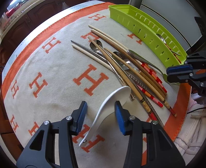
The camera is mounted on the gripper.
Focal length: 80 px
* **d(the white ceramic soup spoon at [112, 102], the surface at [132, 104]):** 5 cm
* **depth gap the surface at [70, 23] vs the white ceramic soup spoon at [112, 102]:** 8 cm
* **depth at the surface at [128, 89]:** 12 cm
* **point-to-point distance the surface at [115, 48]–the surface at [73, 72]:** 10 cm
